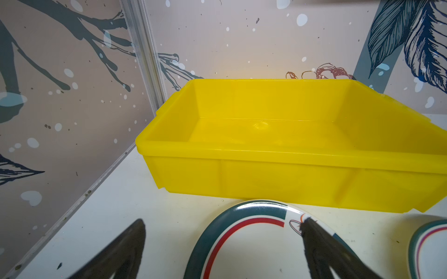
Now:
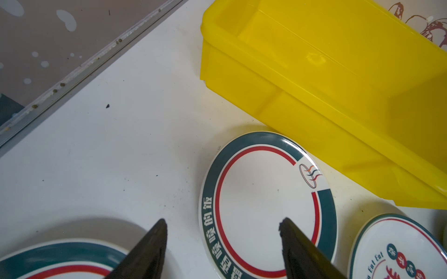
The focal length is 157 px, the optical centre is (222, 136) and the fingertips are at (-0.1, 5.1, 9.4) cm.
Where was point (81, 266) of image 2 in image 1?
out of view
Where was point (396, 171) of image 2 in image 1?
[371, 175]
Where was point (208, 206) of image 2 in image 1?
out of view
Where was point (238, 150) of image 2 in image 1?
[215, 239]
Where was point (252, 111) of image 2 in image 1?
[217, 192]
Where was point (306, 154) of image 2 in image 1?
[289, 207]
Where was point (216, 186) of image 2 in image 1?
out of view
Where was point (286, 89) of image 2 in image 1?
[224, 157]
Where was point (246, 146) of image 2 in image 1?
[223, 231]
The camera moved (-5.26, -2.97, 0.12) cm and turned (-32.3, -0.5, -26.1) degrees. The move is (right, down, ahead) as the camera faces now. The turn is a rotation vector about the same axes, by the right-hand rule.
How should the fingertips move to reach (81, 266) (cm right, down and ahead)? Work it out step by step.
Match in image 1: out of view, so can't triangulate
Depth by eye ≈ 13.4 cm
Right of the camera ≈ -12.1 cm
Down from the camera ≈ 10.5 cm
From the fingertips = (right, down, depth) − fingertips = (-12.1, 10.5, 13.4) − (-0.1, 5.1, 9.4) = (-12.0, 5.4, 4.0) cm
Between the fingers? no
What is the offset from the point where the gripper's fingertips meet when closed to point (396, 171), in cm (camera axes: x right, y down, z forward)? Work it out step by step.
Match in image 1: (371, 175)
Lens distortion: small
Corrected for the turn = (371, 175) rotated by (32.3, 0.5, 26.1) degrees = (350, 146)
Parallax in x = 350 − 396 = -46 px
Pixels from centre = 350 − 222 = 128 px
Depth = (focal length × move right − pixels from centre × move ahead) ÷ parallax = (157 × (-5.26) − 128 × 0.12) ÷ (-46) = (-825.82 − 15.36) ÷ (-46) = -841.18 ÷ (-46) = 18.3 cm
Right of the camera ≈ 20.3 cm
Down from the camera ≈ 3.9 cm
From the fingertips = (right, down, depth) − fingertips = (20.3, 3.9, 18.3) − (-0.1, 5.1, 9.4) = (20.4, -1.2, 8.9) cm
Between the fingers? no
